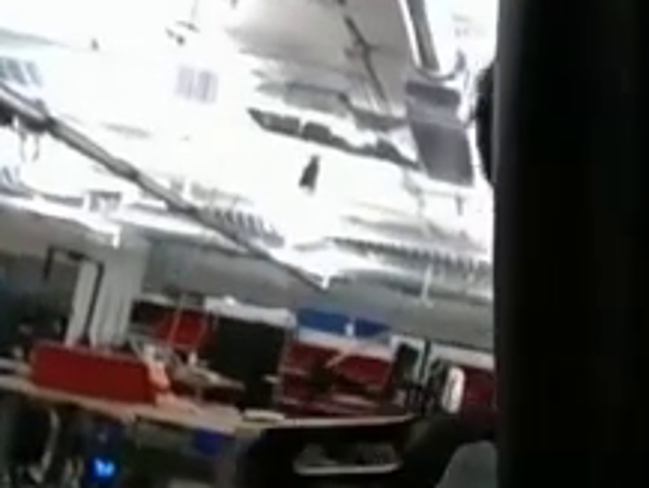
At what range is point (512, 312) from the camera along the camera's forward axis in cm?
8.2

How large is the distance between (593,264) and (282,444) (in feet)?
0.44

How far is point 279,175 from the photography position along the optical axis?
566.4 cm

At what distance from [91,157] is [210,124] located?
2.156 feet

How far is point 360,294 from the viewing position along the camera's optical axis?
5660 millimetres

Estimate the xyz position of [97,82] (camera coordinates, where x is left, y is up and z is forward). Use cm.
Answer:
(116.7, 85.1, 570.2)

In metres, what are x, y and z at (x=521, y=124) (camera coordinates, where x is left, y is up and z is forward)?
(-0.016, 0.010, 0.078)

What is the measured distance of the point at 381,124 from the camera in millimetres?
5405

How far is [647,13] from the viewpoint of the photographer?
0.07 metres

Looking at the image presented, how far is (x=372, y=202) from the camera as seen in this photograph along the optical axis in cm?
558.7

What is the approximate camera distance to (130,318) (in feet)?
18.70

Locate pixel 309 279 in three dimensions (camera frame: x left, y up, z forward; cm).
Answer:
(6.3, -20.8, 566.2)

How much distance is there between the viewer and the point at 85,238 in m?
5.84

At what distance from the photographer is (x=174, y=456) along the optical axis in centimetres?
538.8

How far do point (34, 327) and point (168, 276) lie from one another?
739 mm
